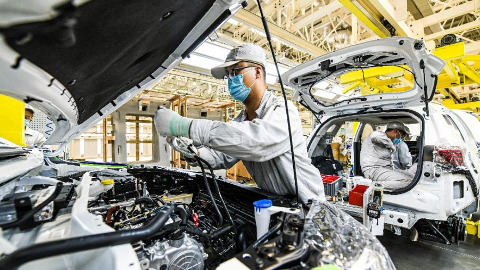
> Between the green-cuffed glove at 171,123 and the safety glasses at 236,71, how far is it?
44 centimeters
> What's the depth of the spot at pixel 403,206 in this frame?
158 centimeters
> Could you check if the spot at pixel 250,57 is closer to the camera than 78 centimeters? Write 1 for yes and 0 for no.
0
